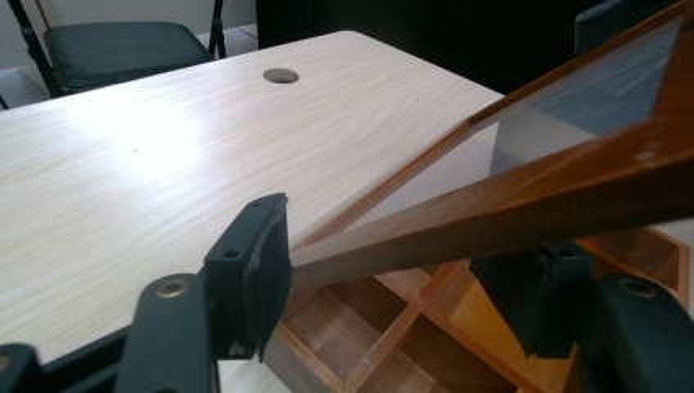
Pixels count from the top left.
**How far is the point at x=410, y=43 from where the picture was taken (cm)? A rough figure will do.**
113 cm.

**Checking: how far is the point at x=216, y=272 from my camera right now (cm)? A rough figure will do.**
7 cm.

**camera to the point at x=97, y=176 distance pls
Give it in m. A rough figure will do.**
0.30 m.

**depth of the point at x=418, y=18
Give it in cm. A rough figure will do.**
107 cm.

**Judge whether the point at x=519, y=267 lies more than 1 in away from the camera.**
Yes.

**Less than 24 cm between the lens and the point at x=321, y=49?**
No.

